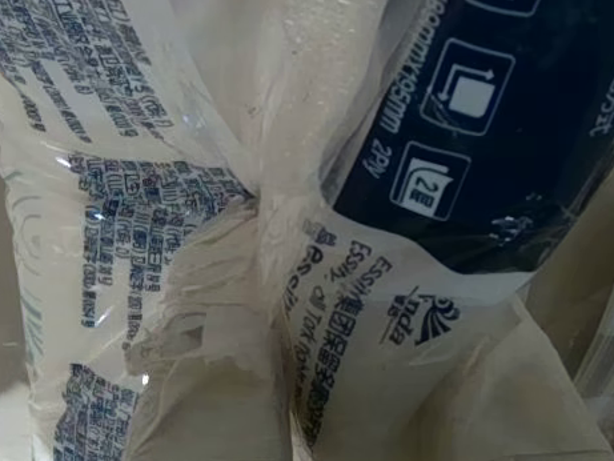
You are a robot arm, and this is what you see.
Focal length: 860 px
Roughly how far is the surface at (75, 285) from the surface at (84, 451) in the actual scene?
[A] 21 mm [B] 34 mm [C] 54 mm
[B] 34 mm

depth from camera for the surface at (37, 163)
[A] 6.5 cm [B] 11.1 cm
[B] 11.1 cm

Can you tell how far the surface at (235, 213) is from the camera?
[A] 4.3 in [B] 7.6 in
[A] 4.3 in

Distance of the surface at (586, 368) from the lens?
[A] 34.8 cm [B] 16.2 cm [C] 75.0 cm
[B] 16.2 cm

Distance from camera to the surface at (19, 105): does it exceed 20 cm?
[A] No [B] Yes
[A] No

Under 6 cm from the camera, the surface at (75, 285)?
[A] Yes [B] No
[B] No

